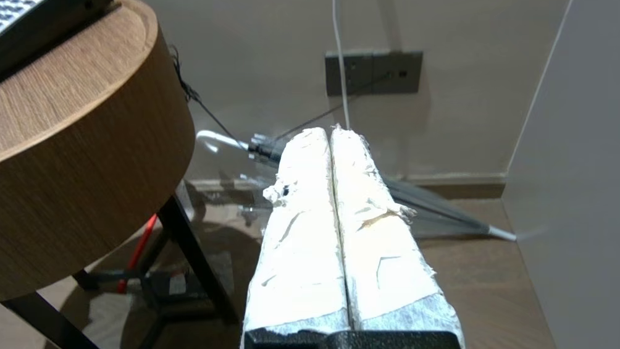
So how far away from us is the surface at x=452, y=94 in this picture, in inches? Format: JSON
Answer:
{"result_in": 30.6}
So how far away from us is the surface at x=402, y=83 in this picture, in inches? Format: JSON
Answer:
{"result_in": 29.8}
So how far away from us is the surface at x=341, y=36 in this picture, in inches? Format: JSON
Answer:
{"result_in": 27.2}
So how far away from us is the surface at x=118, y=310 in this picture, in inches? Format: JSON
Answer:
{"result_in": 33.4}
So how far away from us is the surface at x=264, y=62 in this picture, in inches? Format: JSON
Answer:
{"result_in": 28.9}
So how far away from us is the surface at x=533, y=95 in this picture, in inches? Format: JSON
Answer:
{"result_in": 30.5}
